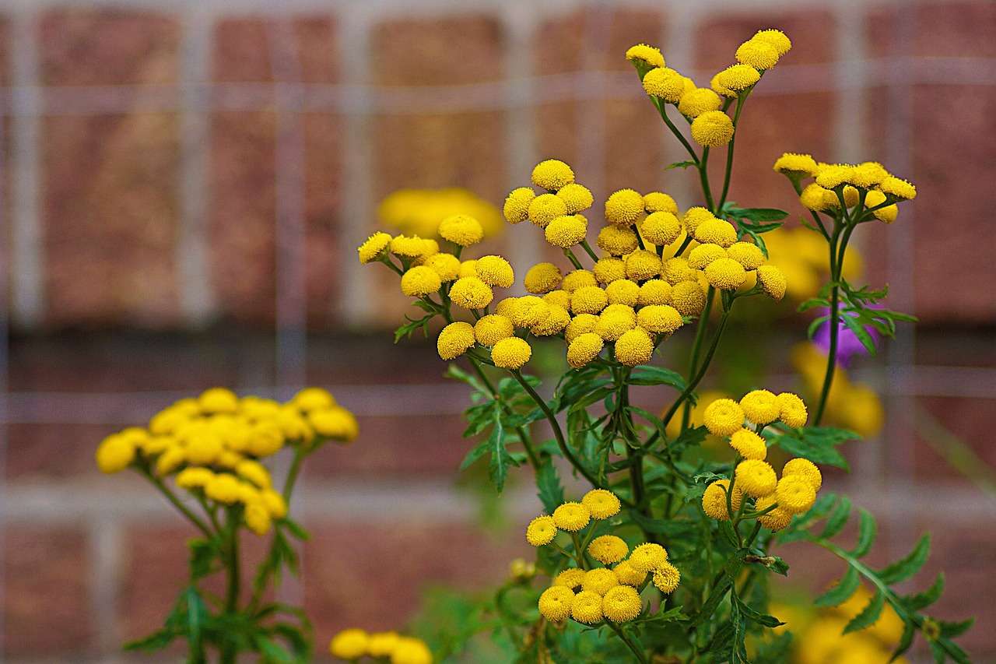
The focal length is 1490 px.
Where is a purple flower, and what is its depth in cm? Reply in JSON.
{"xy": [843, 340], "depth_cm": 56.9}
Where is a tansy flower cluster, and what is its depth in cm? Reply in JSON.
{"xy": [228, 446], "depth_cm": 40.5}
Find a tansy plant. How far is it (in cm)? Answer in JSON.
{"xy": [230, 507], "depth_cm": 39.9}
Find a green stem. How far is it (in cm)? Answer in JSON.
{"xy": [555, 430], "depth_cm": 34.2}
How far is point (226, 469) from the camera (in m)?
0.41
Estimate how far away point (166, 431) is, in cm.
42.3
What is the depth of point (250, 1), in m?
0.62
